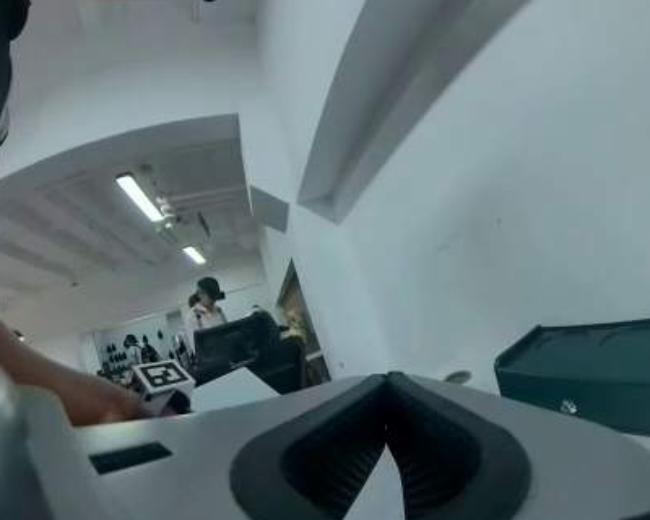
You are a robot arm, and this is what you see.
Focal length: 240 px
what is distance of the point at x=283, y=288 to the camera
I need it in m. 3.513 metres
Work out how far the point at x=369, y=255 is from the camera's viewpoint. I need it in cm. 88.5 centimetres
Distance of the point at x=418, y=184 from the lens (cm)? 54.1 centimetres
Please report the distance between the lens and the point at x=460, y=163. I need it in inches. 15.9 inches
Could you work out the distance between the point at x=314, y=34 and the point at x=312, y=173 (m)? 0.455 metres
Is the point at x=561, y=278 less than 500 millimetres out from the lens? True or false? True
